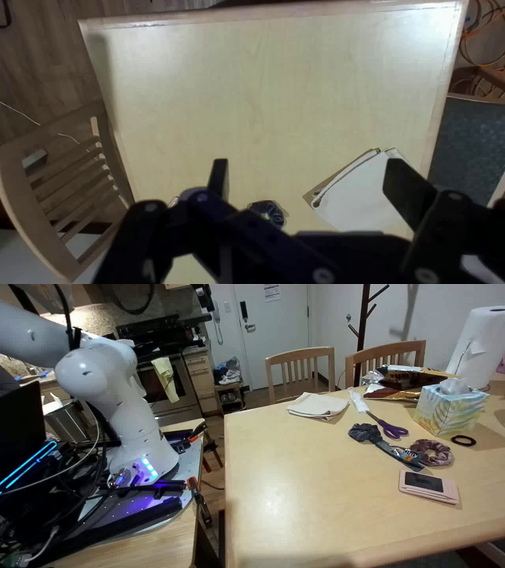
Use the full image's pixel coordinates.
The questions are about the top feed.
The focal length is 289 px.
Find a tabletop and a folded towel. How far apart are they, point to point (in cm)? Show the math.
Tabletop: at (256, 98), depth ~ 62.4 cm
Folded towel: at (359, 196), depth ~ 68.8 cm
Gap across the image ~ 33.3 cm
Depth gap = 68.8 - 62.4 = 6.4 cm
Straight-line distance = sqrt(gap across the image**2 + depth gap**2) = sqrt(33.3**2 + 6.4**2) = 33.9 cm
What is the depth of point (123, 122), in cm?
70.4
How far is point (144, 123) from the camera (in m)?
0.70
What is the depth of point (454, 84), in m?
1.25
